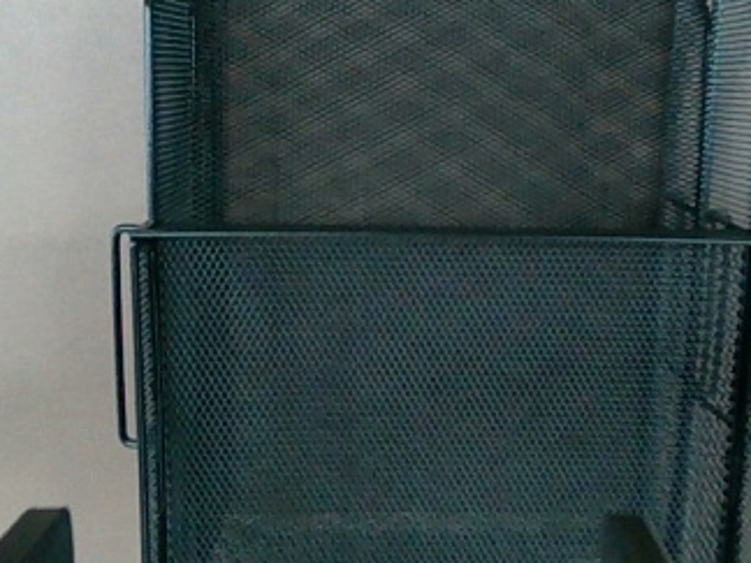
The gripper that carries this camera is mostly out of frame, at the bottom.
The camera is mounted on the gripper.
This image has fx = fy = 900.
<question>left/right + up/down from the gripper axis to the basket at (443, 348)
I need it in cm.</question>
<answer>3.5 centimeters right / 5.0 centimeters down</answer>
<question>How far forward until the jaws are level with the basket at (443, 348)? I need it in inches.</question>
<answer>about 12.2 inches</answer>
